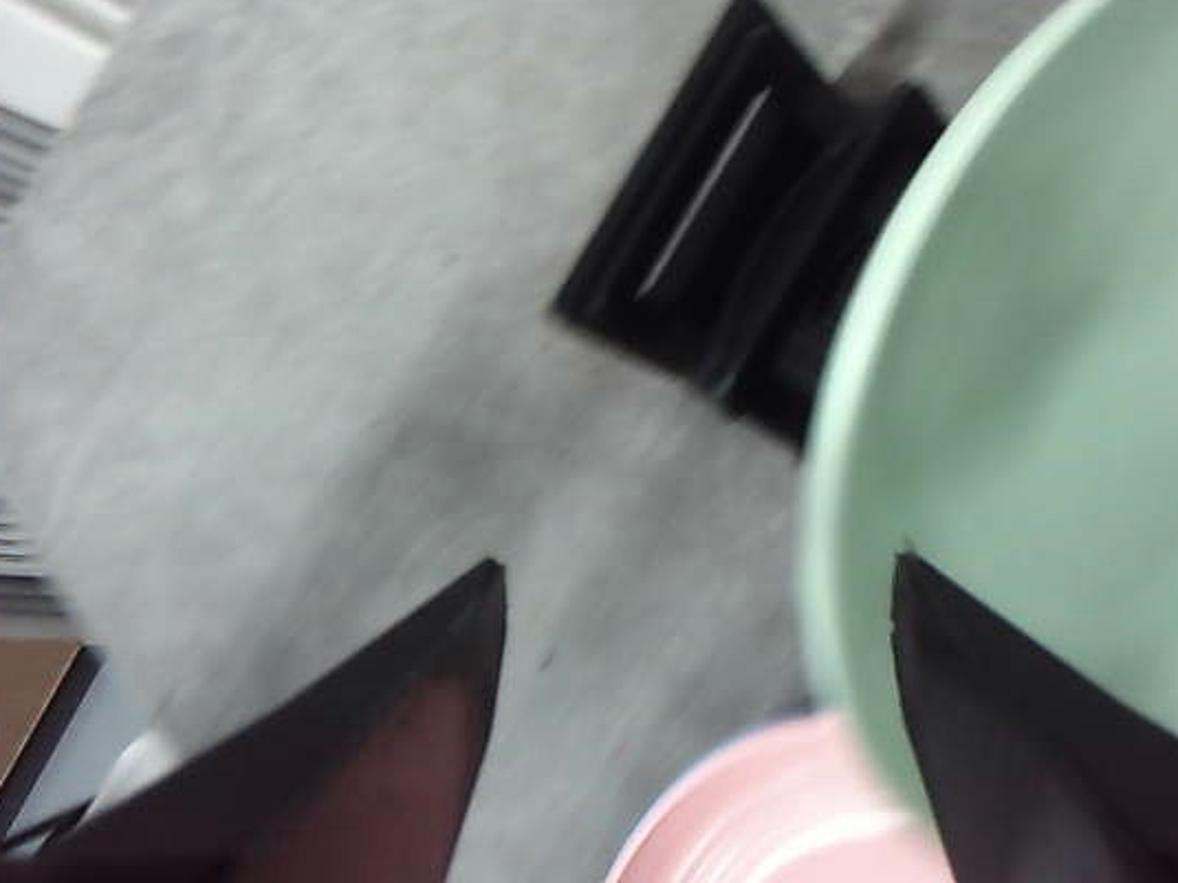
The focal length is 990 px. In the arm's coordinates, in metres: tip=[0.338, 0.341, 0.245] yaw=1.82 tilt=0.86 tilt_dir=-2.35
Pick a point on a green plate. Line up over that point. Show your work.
Green plate: at (1099, 399)
Going straight down, the gripper lands at: (855, 620)
Error right in the picture ≈ 0.034 m
Error up in the picture ≈ 0.049 m
Picture right, in the arm's axes = (cos(yaw), sin(yaw)) = (cos(1.82), sin(1.82)) = (-0.247, 0.969)
Picture up, in the arm's axes = (-sin(yaw), cos(yaw)) = (-0.969, -0.247)
Move = error right × picture right + error up × picture up = 0.034 × (-0.247, 0.969) + 0.049 × (-0.969, -0.247) = (-0.056, 0.021) m
Goal = tip + move = (0.338, 0.341) + (-0.056, 0.021) = (0.282, 0.362) m
Distance to move = √((-0.056)² + 0.021²) = 0.060 m
Lined up before the move (within 0.02 m)? 0.060 ≥ 0.02, so no
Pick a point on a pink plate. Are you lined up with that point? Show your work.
Pink plate: at (780, 807)
Going straight down, the gripper lands at: (855, 620)
Error right in the picture ≈ -0.079 m
Error up in the picture ≈ -0.043 m
Picture right, in the arm's axes = (cos(yaw), sin(yaw)) = (cos(1.82), sin(1.82)) = (-0.247, 0.969)
Picture up, in the arm's axes = (-sin(yaw), cos(yaw)) = (-0.969, -0.247)
Move = error right × picture right + error up × picture up = -0.079 × (-0.247, 0.969) + (-0.043) × (-0.969, -0.247) = (0.061, -0.066) m
Goal = tip + move = (0.338, 0.341) + (0.061, -0.066) = (0.399, 0.275) m
Distance to move = √(0.061² + (-0.066)²) = 0.090 m
Lined up (within 0.02 m)? 0.090 ≥ 0.02, so no
